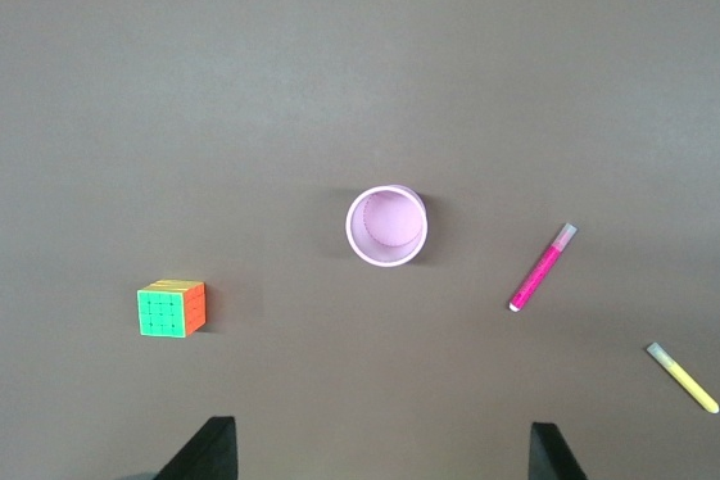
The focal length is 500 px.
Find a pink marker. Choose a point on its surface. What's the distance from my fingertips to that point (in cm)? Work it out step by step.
Where the fingertips would meet: at (383, 452), depth ≈ 16.4 cm
Pink marker: at (537, 275), depth ≈ 64.8 cm
Forward = object depth - fingertip depth = 64.8 - 16.4 = 48.4 cm
Right of the fingertips ≈ 17.0 cm
Down from the fingertips ≈ -4.9 cm
Straight-line distance = √(forward² + right² + down²) = √(48.4² + 17.0² + (-4.9)²) = 51.5 cm
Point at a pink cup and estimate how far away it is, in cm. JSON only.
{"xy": [386, 223], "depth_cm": 64.3}
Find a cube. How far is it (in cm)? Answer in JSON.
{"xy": [170, 304], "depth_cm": 62.5}
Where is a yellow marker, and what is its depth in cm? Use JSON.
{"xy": [655, 349], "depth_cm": 66.5}
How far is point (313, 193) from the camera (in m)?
0.647
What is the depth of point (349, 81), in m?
0.615
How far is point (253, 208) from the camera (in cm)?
65.5
